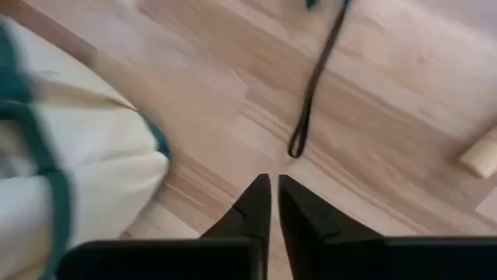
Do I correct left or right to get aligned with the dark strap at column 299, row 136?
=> right
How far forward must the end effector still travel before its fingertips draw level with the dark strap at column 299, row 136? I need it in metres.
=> 0.080 m
